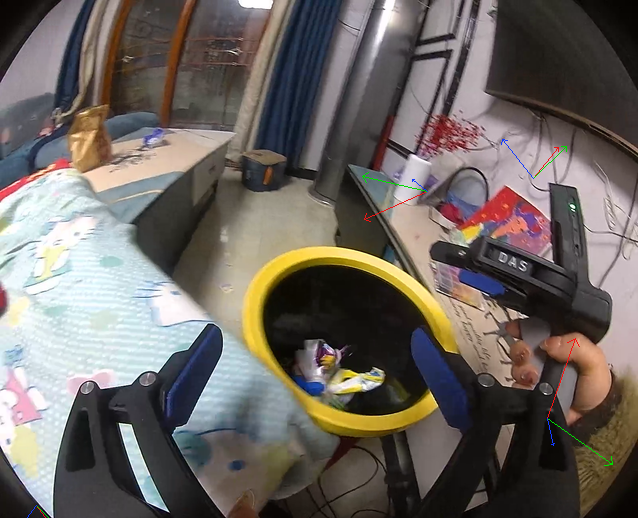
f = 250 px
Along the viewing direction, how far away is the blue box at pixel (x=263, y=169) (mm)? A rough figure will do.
1553 millimeters.
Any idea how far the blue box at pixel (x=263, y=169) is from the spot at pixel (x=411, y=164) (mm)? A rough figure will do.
1048 millimeters.
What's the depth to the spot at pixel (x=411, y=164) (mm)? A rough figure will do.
836 millimeters.
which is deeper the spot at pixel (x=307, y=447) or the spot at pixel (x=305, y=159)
The spot at pixel (x=305, y=159).
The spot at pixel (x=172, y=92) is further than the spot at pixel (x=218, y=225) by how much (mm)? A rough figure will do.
302 millimeters.
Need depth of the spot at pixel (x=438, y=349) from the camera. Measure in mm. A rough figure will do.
86 millimeters.
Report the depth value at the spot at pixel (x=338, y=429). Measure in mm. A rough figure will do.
169 millimeters.
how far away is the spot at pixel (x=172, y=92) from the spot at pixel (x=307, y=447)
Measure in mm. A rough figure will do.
2553 millimeters.
